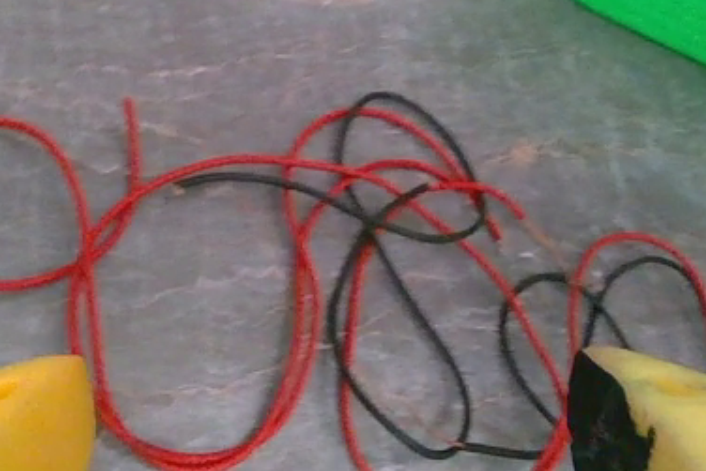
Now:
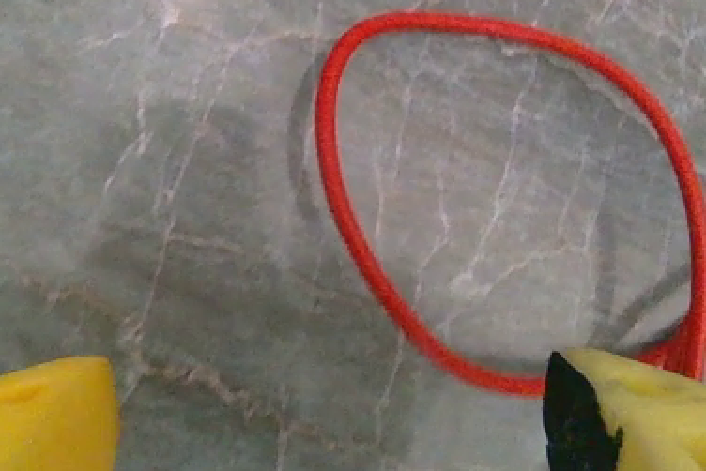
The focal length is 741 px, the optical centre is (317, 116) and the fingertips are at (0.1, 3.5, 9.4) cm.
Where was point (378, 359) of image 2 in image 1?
out of view
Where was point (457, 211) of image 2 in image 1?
out of view
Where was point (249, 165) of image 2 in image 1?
out of view
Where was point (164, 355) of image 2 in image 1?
out of view
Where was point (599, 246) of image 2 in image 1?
[41, 215]
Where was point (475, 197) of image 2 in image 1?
out of view
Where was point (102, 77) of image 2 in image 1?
out of view
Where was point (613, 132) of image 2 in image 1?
[37, 158]
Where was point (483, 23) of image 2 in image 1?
out of view
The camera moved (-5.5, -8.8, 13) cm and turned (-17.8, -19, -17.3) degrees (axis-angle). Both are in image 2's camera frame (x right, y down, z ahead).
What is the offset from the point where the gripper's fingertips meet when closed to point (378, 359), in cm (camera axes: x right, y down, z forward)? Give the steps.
Same point in image 1: out of view, so can't triangulate
Depth ≈ 12.7 cm
Right of the camera = (x - centre x) · depth / focal length = (378 - 317) · 12.7 / 741 = 1.0 cm
Down from the camera = (y - centre y) · depth / focal length = (359 - 116) · 12.7 / 741 = 4.2 cm
From the fingertips = (right, down, depth) - fingertips = (1.0, 4.2, 12.7) - (0.1, 3.5, 9.4) = (0.9, 0.7, 3.3) cm
Between the fingers? no
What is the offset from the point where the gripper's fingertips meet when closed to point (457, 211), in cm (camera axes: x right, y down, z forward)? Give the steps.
Same point in image 1: out of view, so can't triangulate
Depth ≈ 13.2 cm
Right of the camera = (x - centre x) · depth / focal length = (457 - 317) · 13.2 / 741 = 2.5 cm
Down from the camera = (y - centre y) · depth / focal length = (211 - 116) · 13.2 / 741 = 1.7 cm
From the fingertips = (right, down, depth) - fingertips = (2.5, 1.7, 13.2) - (0.1, 3.5, 9.4) = (2.4, -1.8, 3.8) cm
Between the fingers? no
